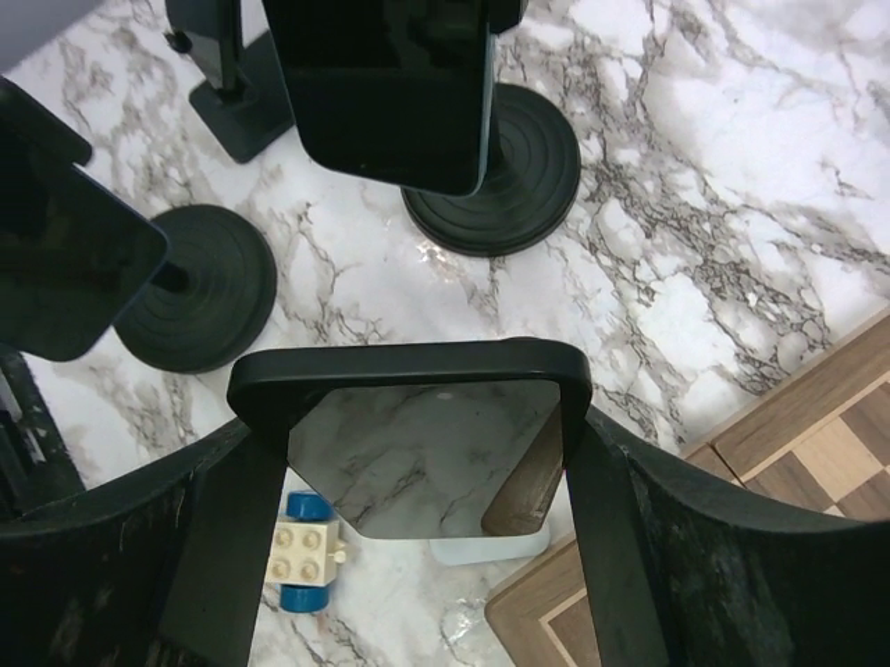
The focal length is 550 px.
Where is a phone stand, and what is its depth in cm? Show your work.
Location: (523, 200)
Edges: (446, 246), (562, 116)
Size in the image = √((562 − 446)² + (246 − 116)²) = 174 px
True size ≈ 10.7 cm
Distance = focal length × true size / size in the image = 550 × 10.7 / 174 = 33.8 cm
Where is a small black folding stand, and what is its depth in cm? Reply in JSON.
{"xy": [242, 104], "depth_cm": 33.2}
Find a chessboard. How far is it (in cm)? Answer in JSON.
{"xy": [808, 448], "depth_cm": 26.7}
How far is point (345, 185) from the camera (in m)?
0.358
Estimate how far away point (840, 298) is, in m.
0.302
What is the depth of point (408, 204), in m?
0.339
